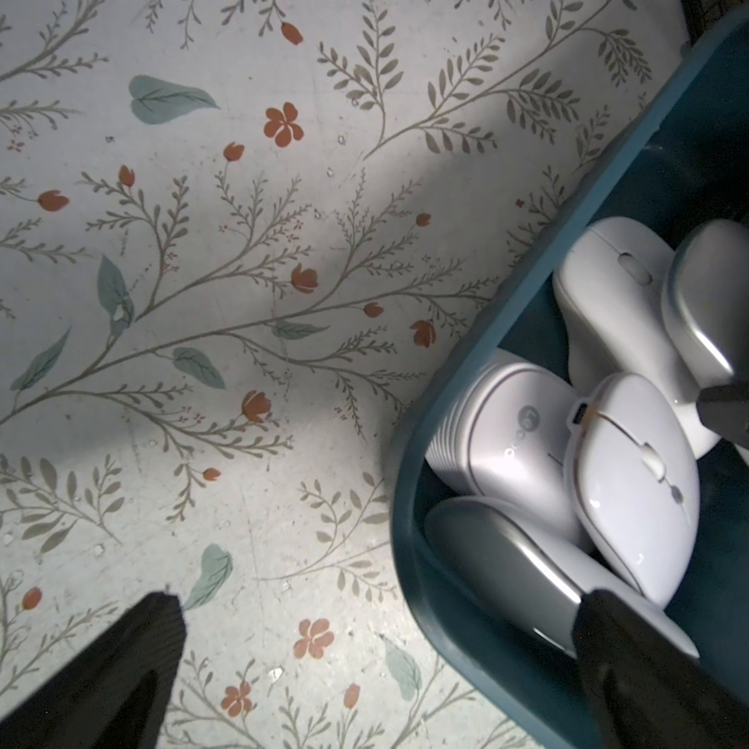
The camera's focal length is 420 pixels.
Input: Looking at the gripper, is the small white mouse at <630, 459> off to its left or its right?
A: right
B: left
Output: A
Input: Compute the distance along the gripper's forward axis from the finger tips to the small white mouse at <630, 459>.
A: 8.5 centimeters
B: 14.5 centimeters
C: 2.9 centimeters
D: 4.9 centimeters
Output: D
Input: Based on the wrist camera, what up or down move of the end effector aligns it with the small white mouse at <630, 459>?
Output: up by 0.2 centimeters
